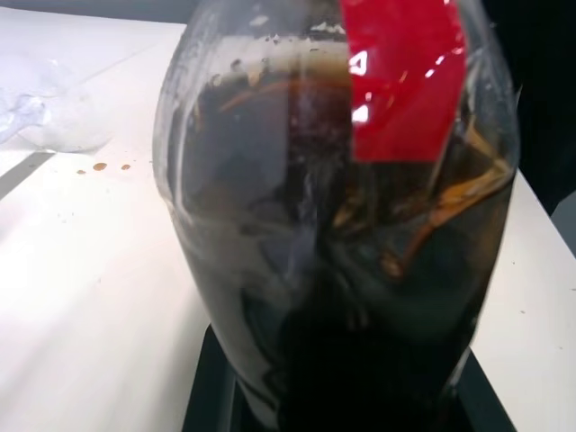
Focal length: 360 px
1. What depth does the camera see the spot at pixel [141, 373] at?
5.2 inches
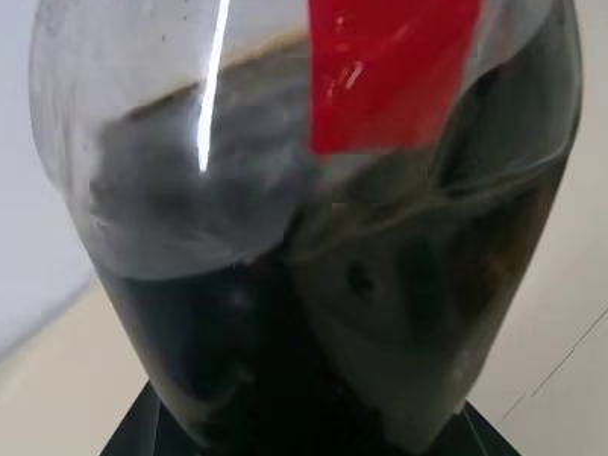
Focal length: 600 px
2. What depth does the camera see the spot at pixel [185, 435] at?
2.6 inches
